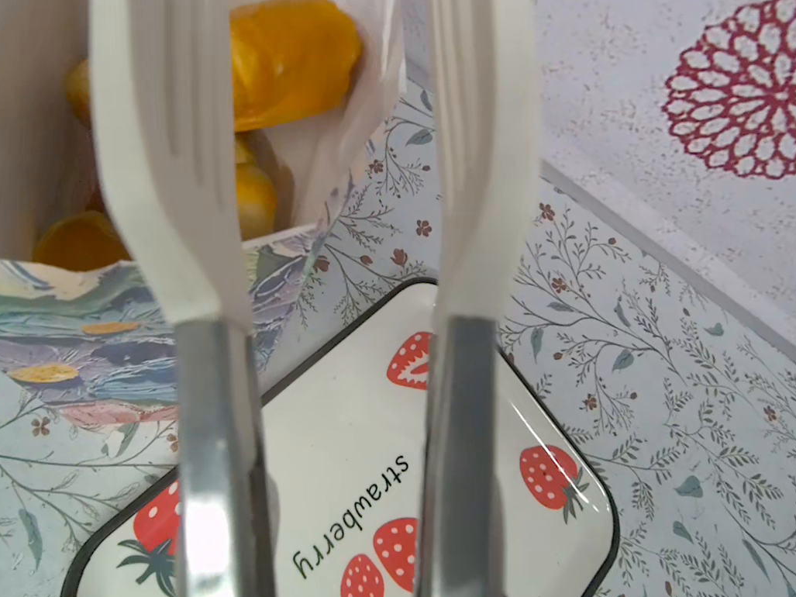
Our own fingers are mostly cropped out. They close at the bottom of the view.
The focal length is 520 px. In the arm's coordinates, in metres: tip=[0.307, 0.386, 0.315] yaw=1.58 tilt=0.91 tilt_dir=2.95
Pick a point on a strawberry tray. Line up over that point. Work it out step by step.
Strawberry tray: at (344, 415)
Spot straight below the gripper: (341, 581)
Offset right in the image ≈ 0.074 m
Offset up in the image ≈ 0.085 m
Image right, in the arm's axes = (cos(yaw), sin(yaw)) = (cos(1.58), sin(1.58)) = (-0.009, 1.000)
Image up, in the arm's axes = (-sin(yaw), cos(yaw)) = (-1.000, -0.009)
Move = offset right × image right + offset up × image up = 0.074 × (-0.009, 1.000) + 0.085 × (-1.000, -0.009) = (-0.086, 0.073) m
New position = tip + move = (0.307, 0.386) + (-0.086, 0.073) = (0.221, 0.459) m
Distance to move = √((-0.086)² + 0.073²) = 0.113 m
Already lined up (within 0.02 m)? 0.113 ≥ 0.02, so no
